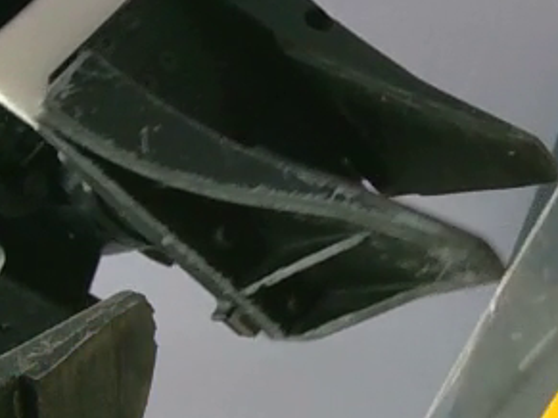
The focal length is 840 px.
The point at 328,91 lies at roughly 9.4 in from the camera.
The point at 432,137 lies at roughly 8.9 in from the camera.
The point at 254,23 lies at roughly 9.4 in from the camera.
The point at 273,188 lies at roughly 8.3 in from the camera.
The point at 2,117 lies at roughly 11.6 in from the camera.
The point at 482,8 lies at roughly 30.7 in from the camera.
